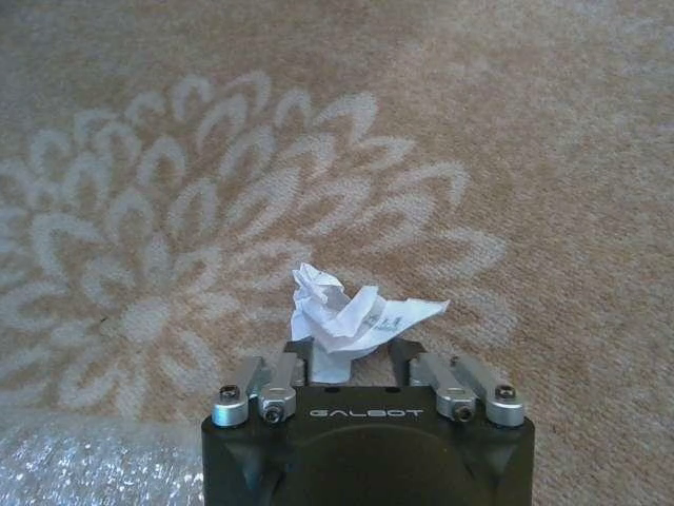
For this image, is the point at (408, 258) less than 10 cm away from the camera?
no
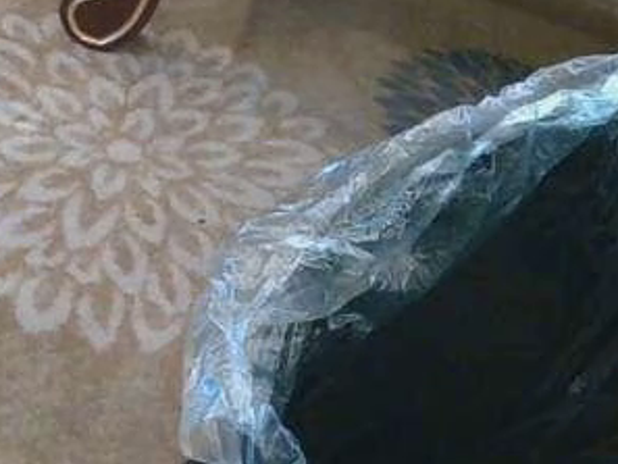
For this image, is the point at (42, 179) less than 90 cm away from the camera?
yes
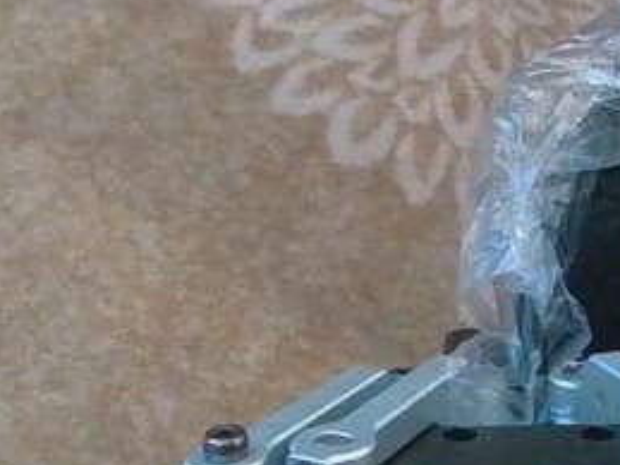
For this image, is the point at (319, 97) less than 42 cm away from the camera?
no
